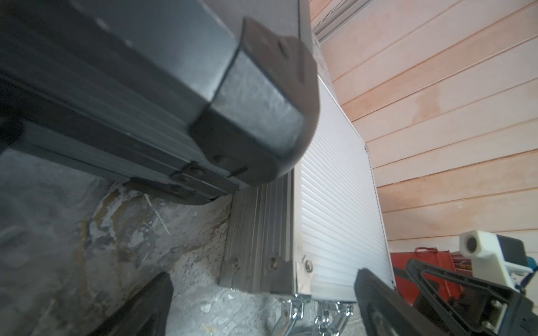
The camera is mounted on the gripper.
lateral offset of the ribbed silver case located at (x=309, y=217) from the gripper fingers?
right: 2.8 cm

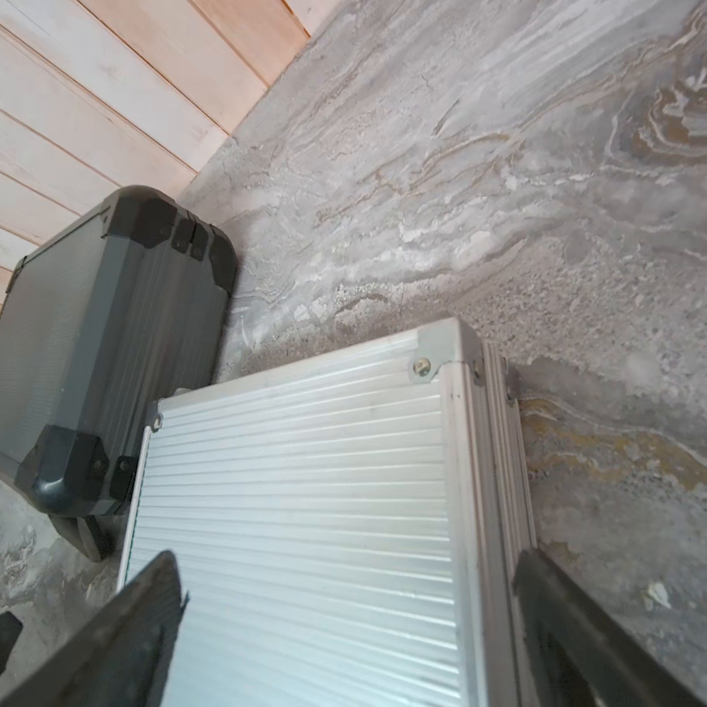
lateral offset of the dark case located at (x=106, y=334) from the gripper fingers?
left: 16.4 cm

